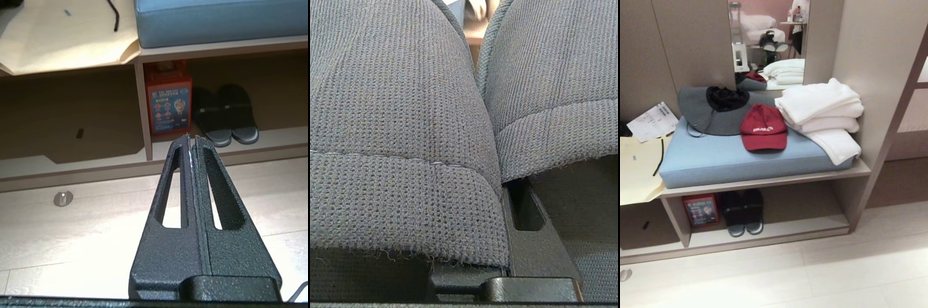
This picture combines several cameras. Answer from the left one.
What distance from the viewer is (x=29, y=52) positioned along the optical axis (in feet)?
1.958

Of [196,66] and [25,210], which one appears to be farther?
[196,66]

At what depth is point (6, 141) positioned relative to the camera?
0.944 metres

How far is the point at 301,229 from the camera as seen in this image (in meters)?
0.758

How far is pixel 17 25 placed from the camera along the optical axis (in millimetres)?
671

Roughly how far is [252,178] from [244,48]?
0.426 metres

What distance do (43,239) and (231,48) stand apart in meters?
0.696

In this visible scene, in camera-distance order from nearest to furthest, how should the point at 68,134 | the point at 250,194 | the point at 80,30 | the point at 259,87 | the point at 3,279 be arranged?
the point at 80,30 → the point at 3,279 → the point at 250,194 → the point at 68,134 → the point at 259,87

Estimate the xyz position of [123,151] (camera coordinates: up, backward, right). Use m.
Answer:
(0.007, -0.885, -0.095)

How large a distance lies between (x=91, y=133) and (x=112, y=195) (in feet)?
0.734

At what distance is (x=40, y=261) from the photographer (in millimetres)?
752

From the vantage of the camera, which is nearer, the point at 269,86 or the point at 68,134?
the point at 68,134

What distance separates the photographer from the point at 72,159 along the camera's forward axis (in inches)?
34.66

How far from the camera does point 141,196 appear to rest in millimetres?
861

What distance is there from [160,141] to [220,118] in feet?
0.708

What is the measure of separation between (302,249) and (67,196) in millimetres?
694

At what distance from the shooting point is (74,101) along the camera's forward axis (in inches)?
41.30

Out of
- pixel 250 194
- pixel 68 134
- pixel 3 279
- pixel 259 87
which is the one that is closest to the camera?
pixel 3 279

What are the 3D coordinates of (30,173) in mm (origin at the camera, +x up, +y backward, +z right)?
(-59, -854, -372)

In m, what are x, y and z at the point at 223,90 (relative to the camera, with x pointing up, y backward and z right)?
(0.230, -1.011, 0.254)

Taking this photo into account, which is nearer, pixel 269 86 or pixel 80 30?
pixel 80 30

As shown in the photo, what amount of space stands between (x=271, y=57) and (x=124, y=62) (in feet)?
2.694

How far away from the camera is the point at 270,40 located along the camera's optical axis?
0.613 m
